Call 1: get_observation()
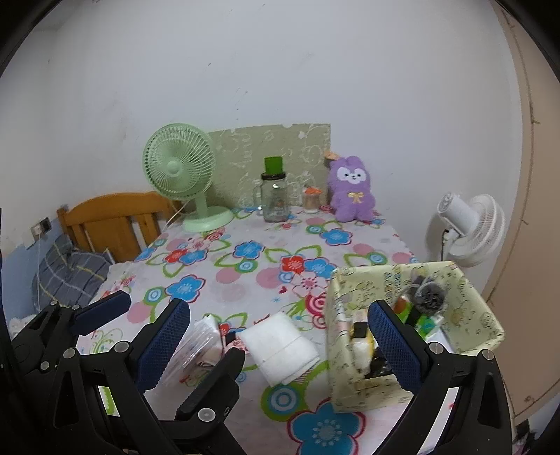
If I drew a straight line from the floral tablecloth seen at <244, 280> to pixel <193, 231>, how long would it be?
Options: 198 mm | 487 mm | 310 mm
310 mm
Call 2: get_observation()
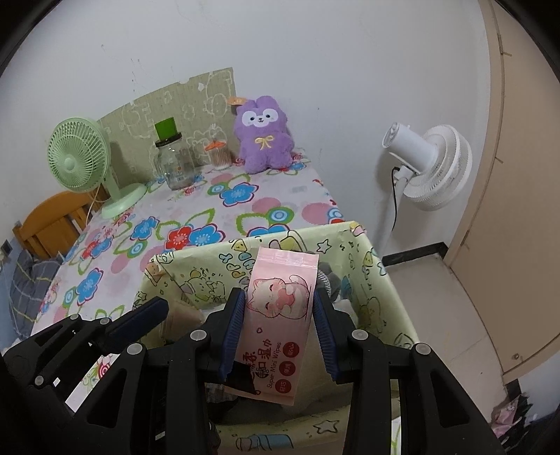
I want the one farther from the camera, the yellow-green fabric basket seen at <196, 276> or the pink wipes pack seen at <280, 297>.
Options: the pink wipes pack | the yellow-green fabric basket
the yellow-green fabric basket
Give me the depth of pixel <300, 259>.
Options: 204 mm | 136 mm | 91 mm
136 mm
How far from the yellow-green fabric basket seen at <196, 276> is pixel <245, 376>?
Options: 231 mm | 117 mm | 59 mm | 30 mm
117 mm
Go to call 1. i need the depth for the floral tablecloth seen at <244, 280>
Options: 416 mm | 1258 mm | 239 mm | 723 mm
416 mm
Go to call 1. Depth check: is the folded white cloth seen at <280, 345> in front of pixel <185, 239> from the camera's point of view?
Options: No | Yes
Yes
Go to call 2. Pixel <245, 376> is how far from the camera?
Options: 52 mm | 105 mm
105 mm
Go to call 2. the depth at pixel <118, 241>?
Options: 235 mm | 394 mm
394 mm
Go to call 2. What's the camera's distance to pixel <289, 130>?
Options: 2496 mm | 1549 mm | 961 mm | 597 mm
597 mm
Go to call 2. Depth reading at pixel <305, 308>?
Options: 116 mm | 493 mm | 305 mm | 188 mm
116 mm
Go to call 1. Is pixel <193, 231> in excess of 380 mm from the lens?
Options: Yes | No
Yes
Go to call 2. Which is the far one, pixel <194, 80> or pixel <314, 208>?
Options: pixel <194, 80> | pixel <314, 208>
pixel <194, 80>
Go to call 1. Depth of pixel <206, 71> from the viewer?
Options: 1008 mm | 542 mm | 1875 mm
542 mm
